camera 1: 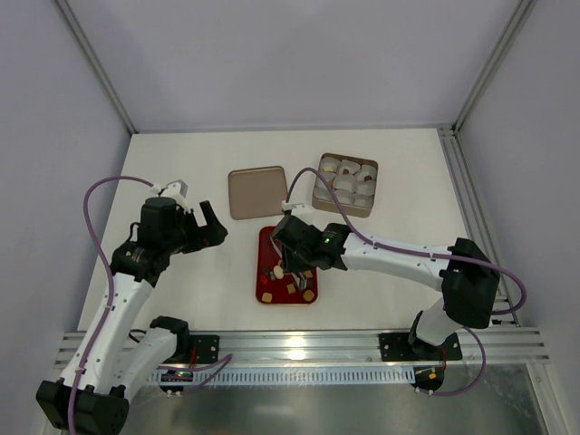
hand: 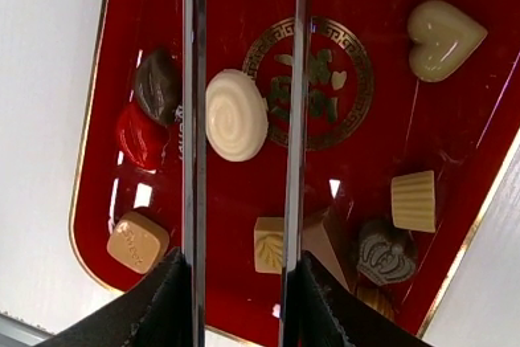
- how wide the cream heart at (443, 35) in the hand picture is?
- 2.6cm
